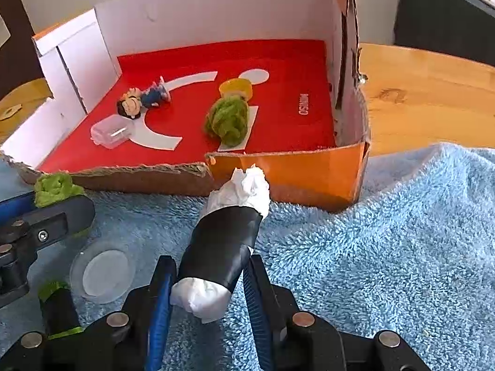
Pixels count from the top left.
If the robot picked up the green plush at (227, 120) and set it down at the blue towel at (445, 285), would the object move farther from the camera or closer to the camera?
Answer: closer
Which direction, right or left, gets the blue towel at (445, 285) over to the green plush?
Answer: left
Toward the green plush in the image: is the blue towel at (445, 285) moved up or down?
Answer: up
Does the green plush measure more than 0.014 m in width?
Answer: yes
